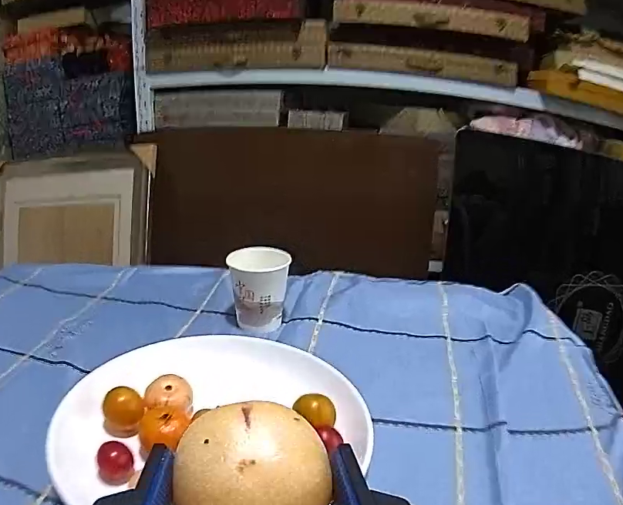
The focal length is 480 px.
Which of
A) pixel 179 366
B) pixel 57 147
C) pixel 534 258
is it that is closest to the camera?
pixel 179 366

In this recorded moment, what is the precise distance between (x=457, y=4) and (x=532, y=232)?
668mm

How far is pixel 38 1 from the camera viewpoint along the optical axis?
4.468ft

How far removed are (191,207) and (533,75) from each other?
1.089 m

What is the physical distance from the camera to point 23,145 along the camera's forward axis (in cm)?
150.7

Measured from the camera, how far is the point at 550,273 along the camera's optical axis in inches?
48.01

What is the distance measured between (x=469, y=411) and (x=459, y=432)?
0.034 meters

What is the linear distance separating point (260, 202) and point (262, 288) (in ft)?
2.844

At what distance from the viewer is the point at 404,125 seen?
4.414ft

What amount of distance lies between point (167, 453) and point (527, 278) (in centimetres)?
130.1

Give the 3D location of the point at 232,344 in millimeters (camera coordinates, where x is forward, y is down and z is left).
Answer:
(454, 90, 77)

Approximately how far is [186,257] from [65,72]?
828mm

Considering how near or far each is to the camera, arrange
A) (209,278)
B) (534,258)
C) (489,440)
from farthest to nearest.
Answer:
(534,258) → (209,278) → (489,440)

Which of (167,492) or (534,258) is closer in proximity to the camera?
(167,492)

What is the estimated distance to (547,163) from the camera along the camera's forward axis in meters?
1.148

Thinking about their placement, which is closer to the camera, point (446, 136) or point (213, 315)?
point (213, 315)

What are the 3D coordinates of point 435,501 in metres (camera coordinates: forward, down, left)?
(0.314, 0.182, -0.099)

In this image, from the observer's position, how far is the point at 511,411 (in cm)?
41.2

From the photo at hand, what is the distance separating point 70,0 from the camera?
144.6 cm

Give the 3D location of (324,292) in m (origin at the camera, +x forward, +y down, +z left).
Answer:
(0.636, 0.053, -0.017)

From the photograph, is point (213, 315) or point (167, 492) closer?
point (167, 492)

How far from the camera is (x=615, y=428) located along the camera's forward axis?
0.364 m

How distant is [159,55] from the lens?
1297 mm
